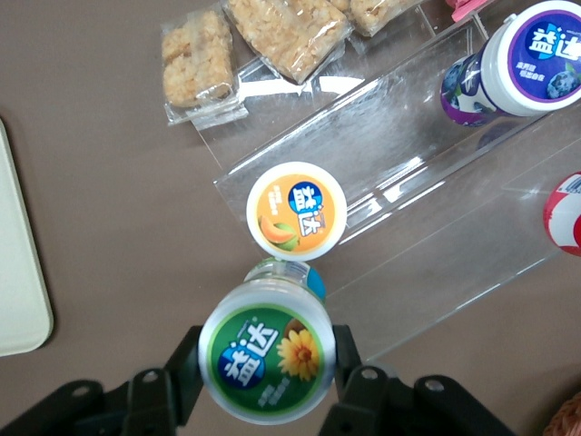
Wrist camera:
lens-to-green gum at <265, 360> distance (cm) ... 14
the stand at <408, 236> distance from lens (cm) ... 36
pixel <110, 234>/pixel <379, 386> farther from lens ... pixel <110, 234>
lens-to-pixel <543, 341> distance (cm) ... 37
